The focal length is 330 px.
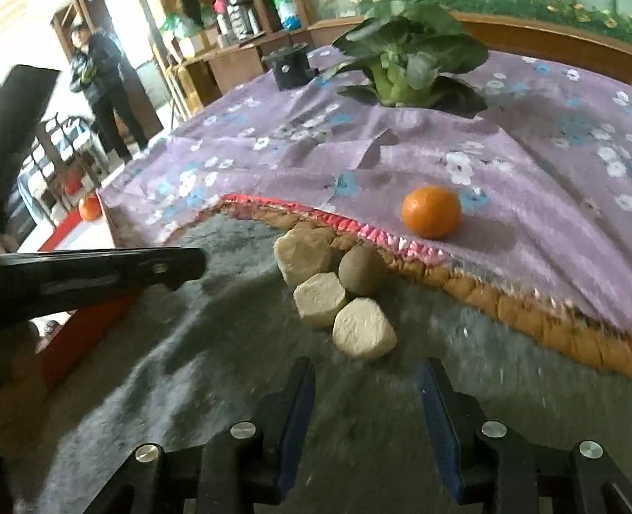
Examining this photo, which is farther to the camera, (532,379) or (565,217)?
(565,217)

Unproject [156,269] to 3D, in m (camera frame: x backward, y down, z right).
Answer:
(-0.155, 0.005, -0.082)

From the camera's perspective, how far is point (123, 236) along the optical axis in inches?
12.24

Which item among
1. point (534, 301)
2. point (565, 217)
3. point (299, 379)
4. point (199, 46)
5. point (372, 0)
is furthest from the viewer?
point (199, 46)

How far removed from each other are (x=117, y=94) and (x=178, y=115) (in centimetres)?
107.5

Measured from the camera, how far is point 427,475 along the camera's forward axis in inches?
4.00

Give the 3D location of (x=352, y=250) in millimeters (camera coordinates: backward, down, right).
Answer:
(-156, -3, 17)

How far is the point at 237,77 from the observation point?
4.823 feet

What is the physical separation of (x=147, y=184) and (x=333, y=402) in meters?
0.367

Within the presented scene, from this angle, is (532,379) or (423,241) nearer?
(532,379)

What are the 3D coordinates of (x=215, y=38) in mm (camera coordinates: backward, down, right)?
(-1625, -1320, -653)

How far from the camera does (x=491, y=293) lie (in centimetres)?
13.8

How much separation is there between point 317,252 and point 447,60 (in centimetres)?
19.9

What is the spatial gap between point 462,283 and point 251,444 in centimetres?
12.0

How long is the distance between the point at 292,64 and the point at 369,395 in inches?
18.29

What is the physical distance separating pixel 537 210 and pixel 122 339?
28.3 cm

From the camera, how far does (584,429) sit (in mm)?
86

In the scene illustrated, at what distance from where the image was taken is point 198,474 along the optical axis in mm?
64

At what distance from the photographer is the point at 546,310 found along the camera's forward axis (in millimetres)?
122

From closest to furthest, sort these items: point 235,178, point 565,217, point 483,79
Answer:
point 565,217 < point 235,178 < point 483,79

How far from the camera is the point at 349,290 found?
0.152 metres

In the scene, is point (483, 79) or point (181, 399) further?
point (483, 79)

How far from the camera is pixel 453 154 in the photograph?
210mm
